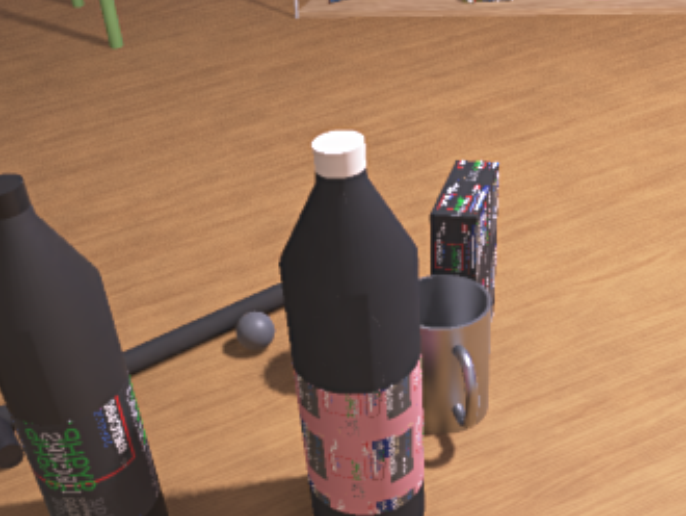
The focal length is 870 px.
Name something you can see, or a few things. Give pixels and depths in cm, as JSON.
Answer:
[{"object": "bottle", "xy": [65, 383], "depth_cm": 54.2}, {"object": "ball", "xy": [254, 331], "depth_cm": 83.9}, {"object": "hammer", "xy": [138, 360], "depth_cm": 83.2}]

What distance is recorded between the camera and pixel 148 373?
0.844 m

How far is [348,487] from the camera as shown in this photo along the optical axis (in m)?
0.609

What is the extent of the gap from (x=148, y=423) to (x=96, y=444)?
208 millimetres

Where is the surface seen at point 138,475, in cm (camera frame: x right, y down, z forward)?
(-15.0, 16.0, 61.5)

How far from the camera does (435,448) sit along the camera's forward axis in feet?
2.398

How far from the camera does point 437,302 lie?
0.765m

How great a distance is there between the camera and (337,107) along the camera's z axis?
1.376m

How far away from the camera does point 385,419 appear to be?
57.7cm

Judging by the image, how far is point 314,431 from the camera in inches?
23.45

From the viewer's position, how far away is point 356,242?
51.9 centimetres

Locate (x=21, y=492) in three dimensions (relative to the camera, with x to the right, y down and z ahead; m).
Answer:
(-0.278, 0.203, 0.715)
